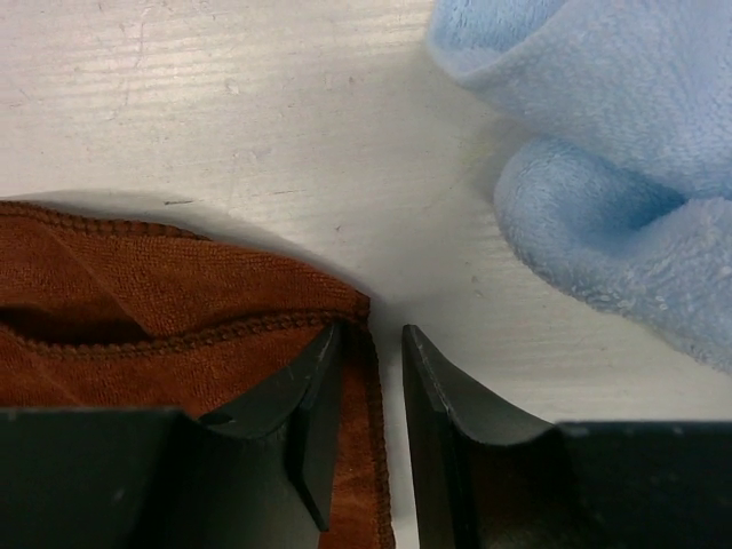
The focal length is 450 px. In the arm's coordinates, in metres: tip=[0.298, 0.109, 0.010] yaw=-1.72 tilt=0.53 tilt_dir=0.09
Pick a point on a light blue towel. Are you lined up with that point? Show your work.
Light blue towel: at (613, 205)
Where the gripper would land: (370, 335)
Error right in the picture ≈ 0.058 m
Error up in the picture ≈ 0.051 m
Picture right, in the arm's axes = (cos(yaw), sin(yaw)) = (cos(-1.72), sin(-1.72)) = (-0.149, -0.989)
Picture up, in the arm's axes = (-sin(yaw), cos(yaw)) = (0.989, -0.149)
Move = error right × picture right + error up × picture up = 0.058 × (-0.149, -0.989) + 0.051 × (0.989, -0.149) = (0.042, -0.065) m
Goal = tip + move = (0.298, 0.109) + (0.042, -0.065) = (0.340, 0.044) m
Length of the move = √(0.042² + (-0.065)²) = 0.077 m
Lined up (within 0.02 m)? 0.077 ≥ 0.02, so no
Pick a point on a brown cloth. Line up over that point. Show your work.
Brown cloth: at (126, 313)
Where the gripper would land: (370, 335)
Error right in the picture ≈ -0.085 m
Error up in the picture ≈ 0.005 m
Picture right, in the arm's axes = (cos(yaw), sin(yaw)) = (cos(-1.72), sin(-1.72)) = (-0.149, -0.989)
Picture up, in the arm's axes = (-sin(yaw), cos(yaw)) = (0.989, -0.149)
Move = error right × picture right + error up × picture up = -0.085 × (-0.149, -0.989) + 0.005 × (0.989, -0.149) = (0.018, 0.083) m
Goal = tip + move = (0.298, 0.109) + (0.018, 0.083) = (0.316, 0.192) m
Length of the move = √(0.018² + 0.083²) = 0.085 m
Lined up before the move (within 0.02 m)? 0.085 ≥ 0.02, so no
